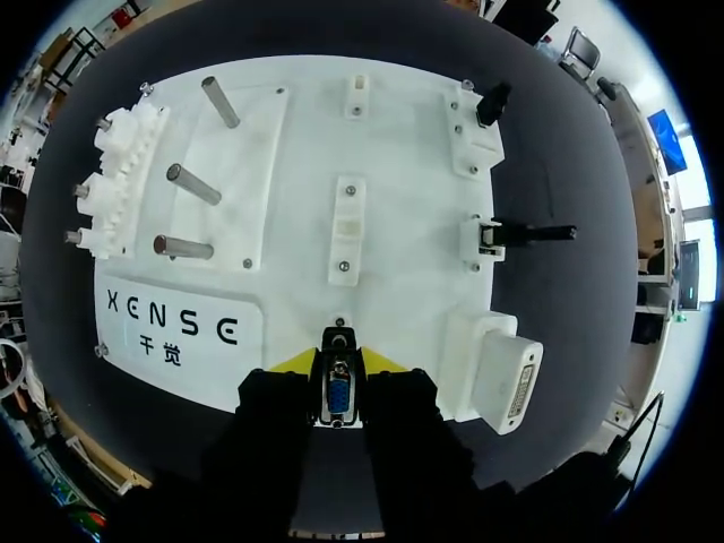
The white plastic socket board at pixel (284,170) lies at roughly 124 millimeters from the camera.
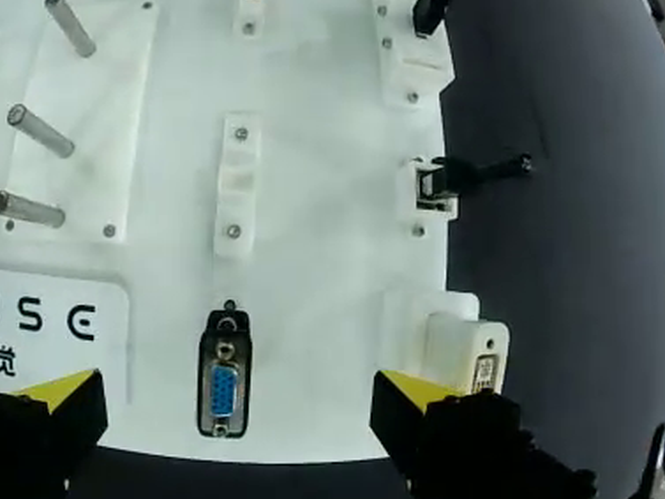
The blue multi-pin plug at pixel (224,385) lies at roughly 96 millimeters from the camera.
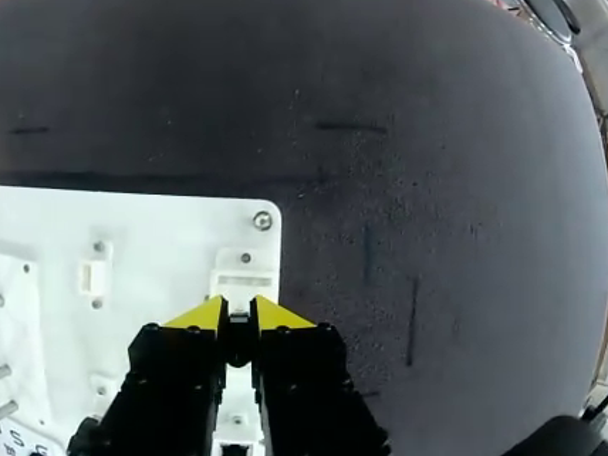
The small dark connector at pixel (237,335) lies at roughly 104 millimeters from the camera.
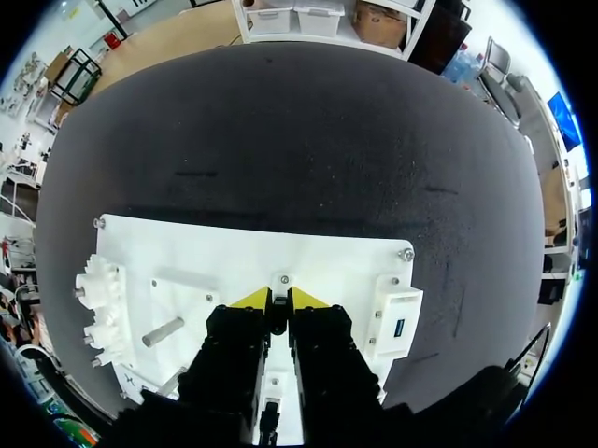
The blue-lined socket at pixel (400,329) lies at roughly 97 millimeters from the camera.
